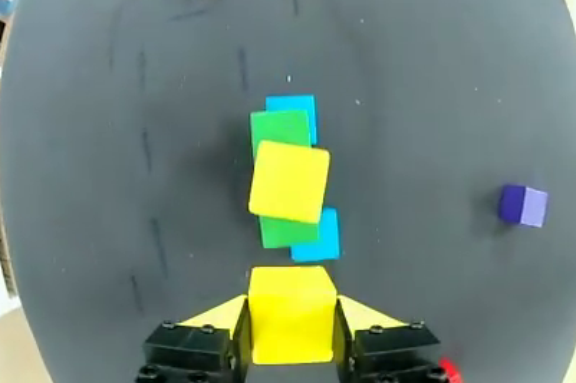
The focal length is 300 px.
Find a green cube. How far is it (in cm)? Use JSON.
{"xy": [279, 233], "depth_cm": 15.6}
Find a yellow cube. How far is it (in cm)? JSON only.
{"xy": [292, 172], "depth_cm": 12.6}
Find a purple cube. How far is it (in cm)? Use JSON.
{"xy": [525, 204], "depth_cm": 18.2}
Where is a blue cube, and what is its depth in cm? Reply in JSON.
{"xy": [326, 250], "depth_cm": 18.6}
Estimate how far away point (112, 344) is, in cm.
22.3
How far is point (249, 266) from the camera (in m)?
0.218
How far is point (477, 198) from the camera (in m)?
0.213
